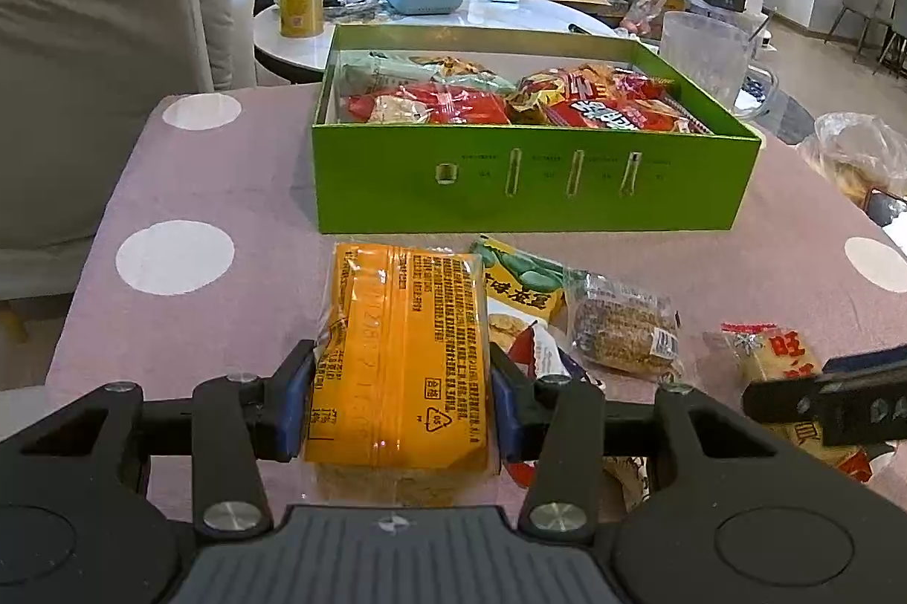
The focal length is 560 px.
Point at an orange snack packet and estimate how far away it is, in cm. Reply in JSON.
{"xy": [404, 359], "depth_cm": 13.1}
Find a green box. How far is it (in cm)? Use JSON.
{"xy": [531, 187], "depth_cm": 31.9}
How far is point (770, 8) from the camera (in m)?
3.539
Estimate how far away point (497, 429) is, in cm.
11.4
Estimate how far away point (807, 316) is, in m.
0.268
